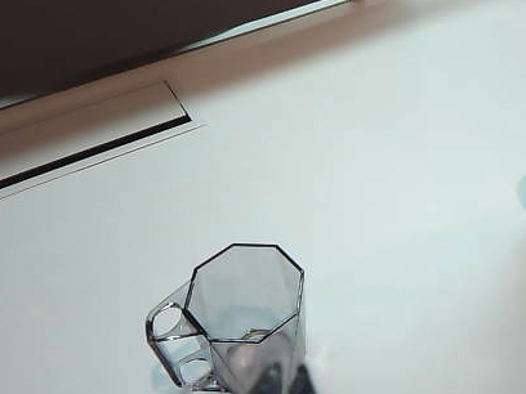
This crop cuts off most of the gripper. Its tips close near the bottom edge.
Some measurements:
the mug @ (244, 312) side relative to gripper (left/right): left
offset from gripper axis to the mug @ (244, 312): 74 mm to the left, 262 mm down
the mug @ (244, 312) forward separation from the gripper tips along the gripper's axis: 284 mm
